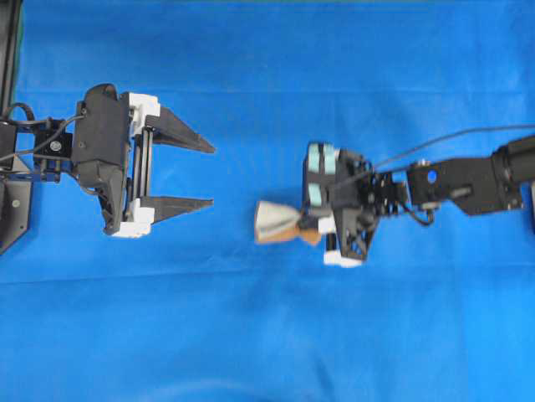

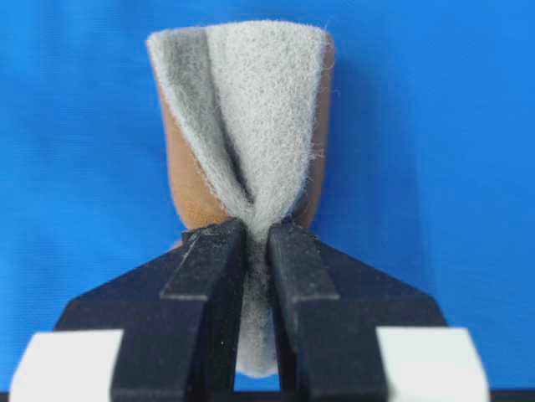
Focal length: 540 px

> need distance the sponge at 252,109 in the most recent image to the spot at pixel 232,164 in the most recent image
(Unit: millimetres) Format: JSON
{"result_mm": 17}
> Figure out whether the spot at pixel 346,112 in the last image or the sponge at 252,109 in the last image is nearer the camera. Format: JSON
{"result": "sponge at 252,109 in the last image"}
